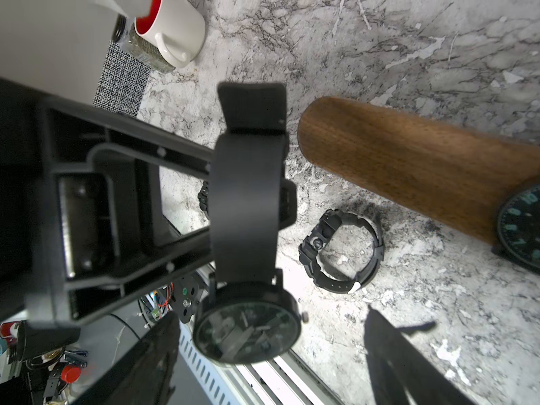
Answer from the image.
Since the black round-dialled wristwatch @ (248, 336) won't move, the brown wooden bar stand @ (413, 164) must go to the left in the image to meet it.
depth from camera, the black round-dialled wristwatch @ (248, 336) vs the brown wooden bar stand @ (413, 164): closer
